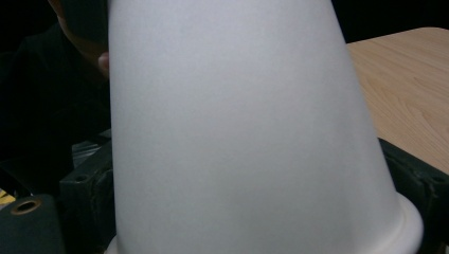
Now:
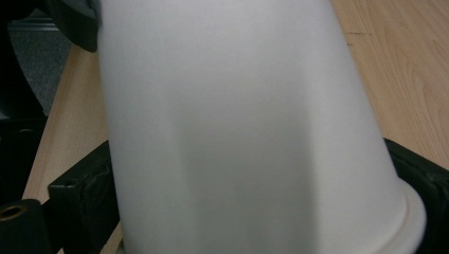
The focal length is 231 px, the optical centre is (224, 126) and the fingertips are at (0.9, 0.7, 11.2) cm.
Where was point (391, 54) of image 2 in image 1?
[381, 96]
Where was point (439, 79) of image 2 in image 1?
[435, 105]
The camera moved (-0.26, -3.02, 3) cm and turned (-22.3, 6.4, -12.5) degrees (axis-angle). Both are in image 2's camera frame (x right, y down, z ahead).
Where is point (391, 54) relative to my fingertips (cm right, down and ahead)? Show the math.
In image 1: (381, 96)
Lens distortion: small
With the camera's turn undone = (381, 96) rotated by (22.3, -6.4, 12.5) degrees = (372, 37)
Disparity in x = 372 - 391 = -19 px
Pixels from centre = 372 - 224 = 148 px
Depth = (focal length * move right - pixels from centre * move ahead) / disparity = (231 * (-0.26) - 148 * 3) / (-19) = (-60.06 - 444) / (-19) = -504.06 / (-19) = 26.5 cm
Right of the camera ≈ 19.4 cm
Down from the camera ≈ -8.4 cm
Offset = (right, down, depth) - fingertips = (19.4, -8.4, 26.5) - (0.9, 0.7, 11.2) = (18.5, -9.1, 15.3) cm
Between the fingers? no
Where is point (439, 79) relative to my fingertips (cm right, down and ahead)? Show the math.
In image 1: (435, 105)
Lens distortion: small
With the camera's turn undone = (435, 105) rotated by (22.3, -6.4, 12.5) degrees = (414, 59)
Disparity in x = 414 - 439 = -25 px
Pixels from centre = 414 - 224 = 190 px
Depth = (focal length * move right - pixels from centre * move ahead) / disparity = (231 * (-0.26) - 190 * 3) / (-25) = (-60.06 - 570) / (-25) = -630.06 / (-25) = 25.2 cm
Right of the camera ≈ 23.8 cm
Down from the camera ≈ -5.2 cm
Offset = (right, down, depth) - fingertips = (23.8, -5.2, 25.2) - (0.9, 0.7, 11.2) = (22.9, -5.9, 14.0) cm
Between the fingers? no
